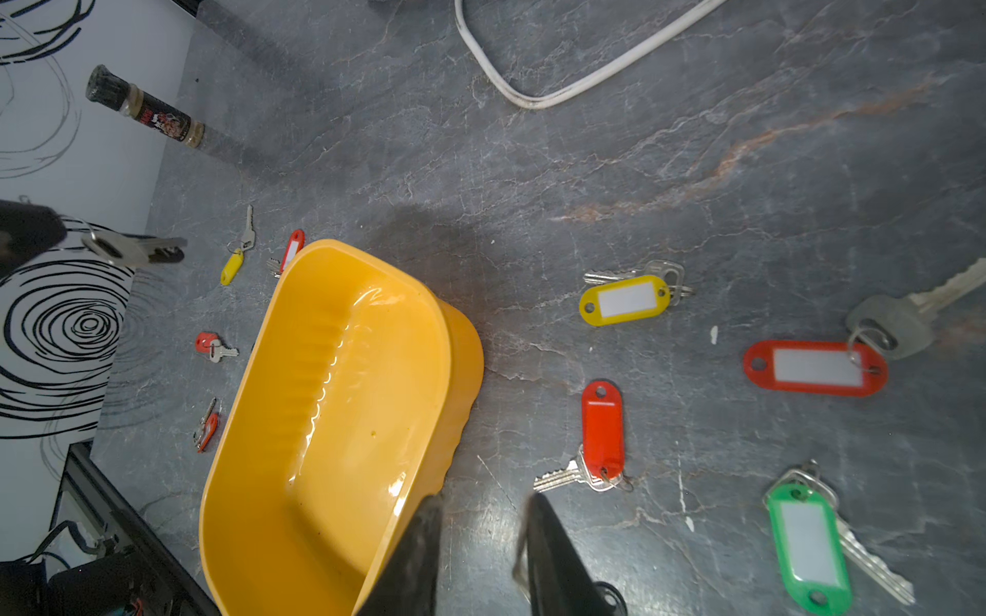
Determine the displacement, expressed in the gripper frame, that brings the fingertips to the silver key at pixel (888, 322).
(1) 0.174 meters left, 0.015 meters up, 0.069 meters forward (2) 0.174 meters right, 0.015 meters up, 0.069 meters forward
Answer: 2
distance from fingertips to the red tag at pixel (782, 364)?
(1) 0.159 meters (2) 0.241 meters
Answer: 1
What's the sideways correction so the jaws line up with the red-tagged key at pixel (601, 396)?
(1) 0.066 meters right (2) 0.066 meters left
Answer: 1
Is the red-tagged key at pixel (601, 396) still farther away than 0.05 meters along the line the tool tip is pointing?
(1) No (2) Yes
Answer: 2
